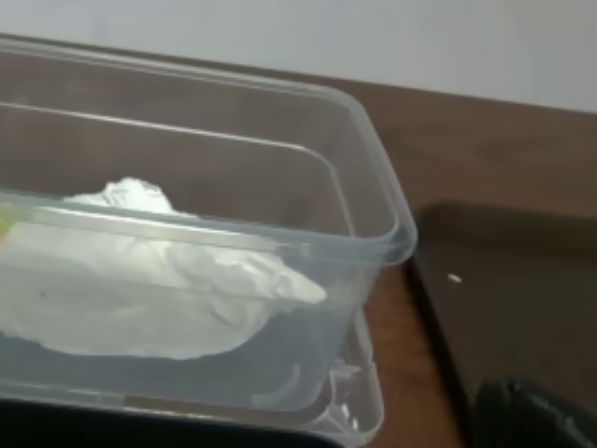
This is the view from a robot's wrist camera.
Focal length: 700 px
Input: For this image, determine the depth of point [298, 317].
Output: Its depth is about 0.278 m.
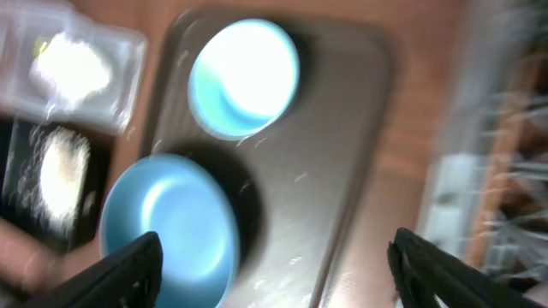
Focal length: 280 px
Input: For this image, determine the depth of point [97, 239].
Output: Its depth is about 0.441 m.
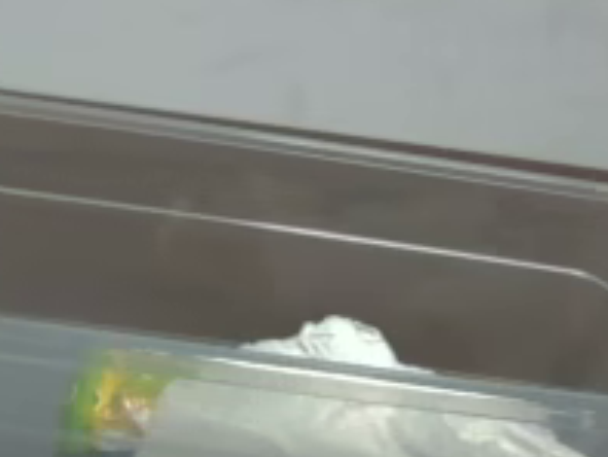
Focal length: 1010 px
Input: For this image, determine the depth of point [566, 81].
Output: Its depth is about 0.594 m.
